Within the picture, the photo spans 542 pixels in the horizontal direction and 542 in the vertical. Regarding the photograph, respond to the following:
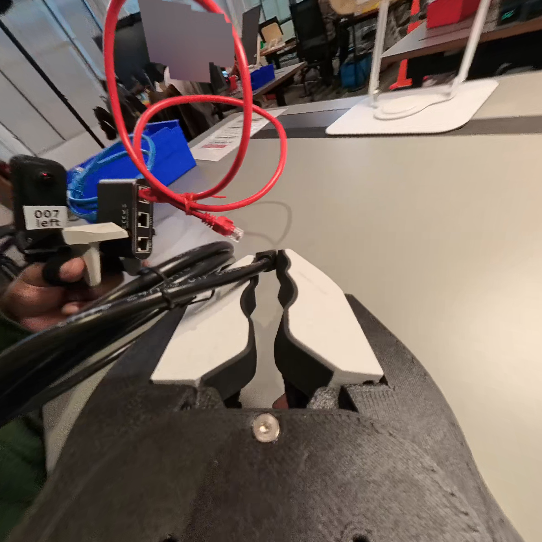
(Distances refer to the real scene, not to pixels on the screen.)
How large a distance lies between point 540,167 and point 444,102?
216 mm

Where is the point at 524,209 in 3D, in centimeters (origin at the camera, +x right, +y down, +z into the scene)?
(22.6, -5.4, 20.2)

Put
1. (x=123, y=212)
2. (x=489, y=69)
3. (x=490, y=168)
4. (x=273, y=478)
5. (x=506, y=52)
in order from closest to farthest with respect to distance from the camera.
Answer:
1. (x=273, y=478)
2. (x=123, y=212)
3. (x=490, y=168)
4. (x=506, y=52)
5. (x=489, y=69)

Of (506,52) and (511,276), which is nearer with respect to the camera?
(511,276)

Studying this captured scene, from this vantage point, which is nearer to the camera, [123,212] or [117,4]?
[117,4]

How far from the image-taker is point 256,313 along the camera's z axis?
8.94 inches

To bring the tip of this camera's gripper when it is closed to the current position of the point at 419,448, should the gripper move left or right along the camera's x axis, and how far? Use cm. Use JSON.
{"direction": "right", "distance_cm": 3.4}

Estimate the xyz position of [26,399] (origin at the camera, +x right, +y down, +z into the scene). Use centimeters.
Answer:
(-7.5, 4.0, 7.0)

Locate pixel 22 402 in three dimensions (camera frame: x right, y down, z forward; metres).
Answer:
(-0.076, 0.041, 0.070)

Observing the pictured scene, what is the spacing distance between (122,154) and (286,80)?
261.8 cm

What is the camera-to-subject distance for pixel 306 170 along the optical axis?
0.379 m

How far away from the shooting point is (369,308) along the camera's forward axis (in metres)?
0.192

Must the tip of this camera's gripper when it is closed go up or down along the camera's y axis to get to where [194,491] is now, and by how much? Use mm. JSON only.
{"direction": "down", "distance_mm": 48}

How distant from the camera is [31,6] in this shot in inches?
162.24

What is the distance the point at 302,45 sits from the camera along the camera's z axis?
3.295 metres

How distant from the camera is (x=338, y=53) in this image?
11.435 ft

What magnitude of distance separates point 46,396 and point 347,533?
0.124 metres

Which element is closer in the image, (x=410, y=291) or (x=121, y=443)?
(x=121, y=443)

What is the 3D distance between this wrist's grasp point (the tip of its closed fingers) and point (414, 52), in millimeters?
1724

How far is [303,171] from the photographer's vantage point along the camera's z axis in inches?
14.96

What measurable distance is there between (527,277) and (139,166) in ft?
1.017

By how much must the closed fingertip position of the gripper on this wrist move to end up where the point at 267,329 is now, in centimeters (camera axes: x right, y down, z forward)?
(-0.2, 6.3, 6.7)

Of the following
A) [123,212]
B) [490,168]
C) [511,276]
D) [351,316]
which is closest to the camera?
[351,316]

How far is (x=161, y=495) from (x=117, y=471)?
0.034ft

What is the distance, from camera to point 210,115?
208.8cm

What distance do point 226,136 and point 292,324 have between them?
2.374 ft

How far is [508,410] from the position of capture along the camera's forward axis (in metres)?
0.128
